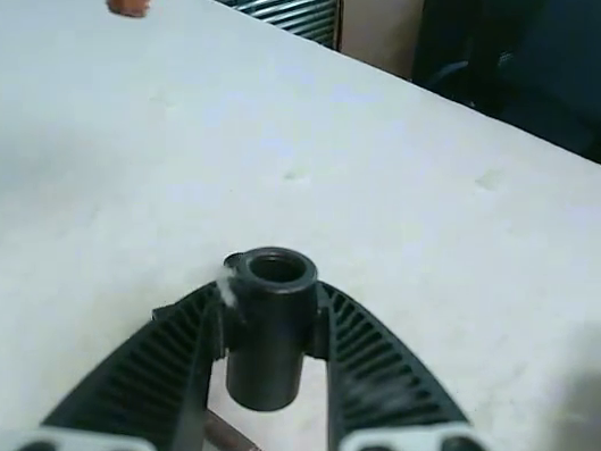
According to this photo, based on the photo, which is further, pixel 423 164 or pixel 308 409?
pixel 423 164

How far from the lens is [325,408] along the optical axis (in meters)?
0.224

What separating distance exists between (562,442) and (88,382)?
0.213m

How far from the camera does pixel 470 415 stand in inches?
9.09

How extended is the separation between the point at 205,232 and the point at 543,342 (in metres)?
0.190

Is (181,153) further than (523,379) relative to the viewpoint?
Yes

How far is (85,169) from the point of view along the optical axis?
12.90 inches

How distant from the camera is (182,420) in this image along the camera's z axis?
8.6 centimetres

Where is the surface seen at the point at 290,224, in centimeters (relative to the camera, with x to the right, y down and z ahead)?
(-0.6, -0.1, 31.0)

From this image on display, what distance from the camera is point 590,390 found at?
0.249 meters

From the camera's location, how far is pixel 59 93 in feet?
1.290

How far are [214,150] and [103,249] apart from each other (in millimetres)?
115

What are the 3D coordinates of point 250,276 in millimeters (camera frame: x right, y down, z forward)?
(-11, 12, 117)

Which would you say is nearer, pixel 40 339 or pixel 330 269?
pixel 40 339

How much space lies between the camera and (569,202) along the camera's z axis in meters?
0.365

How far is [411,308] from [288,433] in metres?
0.096

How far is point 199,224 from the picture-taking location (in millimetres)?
301

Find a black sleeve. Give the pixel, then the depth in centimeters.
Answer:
[269, 326], 11.8 centimeters
